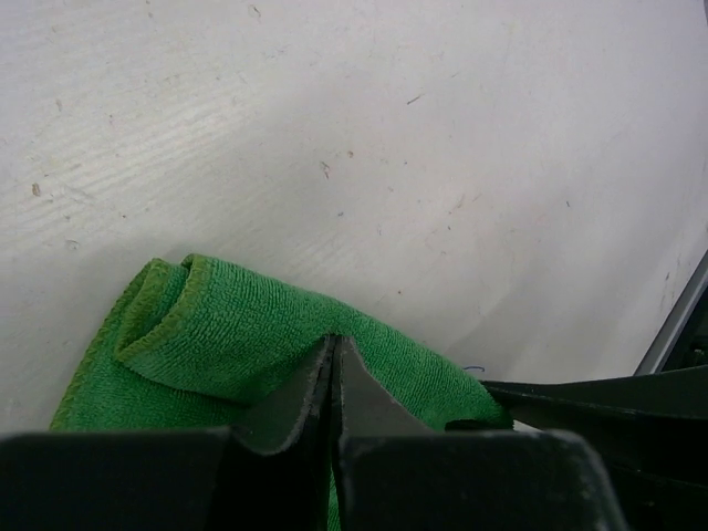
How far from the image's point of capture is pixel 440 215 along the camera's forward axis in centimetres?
22.2

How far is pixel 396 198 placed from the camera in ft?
0.68

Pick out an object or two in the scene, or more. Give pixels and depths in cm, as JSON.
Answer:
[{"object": "green towel", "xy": [166, 315], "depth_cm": 12.5}]

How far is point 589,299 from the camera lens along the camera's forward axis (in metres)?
0.30

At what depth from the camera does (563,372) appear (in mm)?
290

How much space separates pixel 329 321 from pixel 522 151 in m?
0.18

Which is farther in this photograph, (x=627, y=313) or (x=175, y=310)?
(x=627, y=313)

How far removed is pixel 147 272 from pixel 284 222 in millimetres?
60

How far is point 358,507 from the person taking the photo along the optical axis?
30 mm

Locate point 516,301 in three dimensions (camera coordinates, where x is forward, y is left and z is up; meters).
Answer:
(0.258, -0.093, -0.019)

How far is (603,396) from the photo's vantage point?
14.9 cm

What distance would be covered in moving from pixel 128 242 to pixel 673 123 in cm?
44.4

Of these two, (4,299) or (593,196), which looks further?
(593,196)

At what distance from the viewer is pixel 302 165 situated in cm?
17.8

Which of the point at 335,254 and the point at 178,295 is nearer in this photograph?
the point at 178,295

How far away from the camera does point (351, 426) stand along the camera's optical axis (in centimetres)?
7.5

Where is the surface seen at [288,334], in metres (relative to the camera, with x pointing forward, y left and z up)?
(0.129, 0.022, -0.019)

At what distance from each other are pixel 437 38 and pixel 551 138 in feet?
0.35
